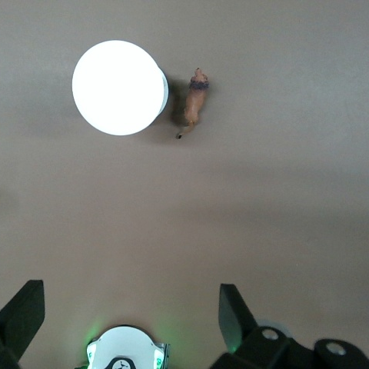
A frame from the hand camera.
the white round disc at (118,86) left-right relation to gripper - Left.
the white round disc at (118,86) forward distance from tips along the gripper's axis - 22 centimeters.
